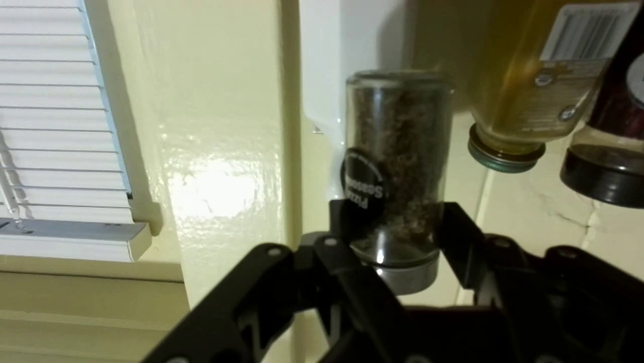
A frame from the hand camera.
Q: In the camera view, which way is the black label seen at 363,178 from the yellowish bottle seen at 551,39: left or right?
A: left
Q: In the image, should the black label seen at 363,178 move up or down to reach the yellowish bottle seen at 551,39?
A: up
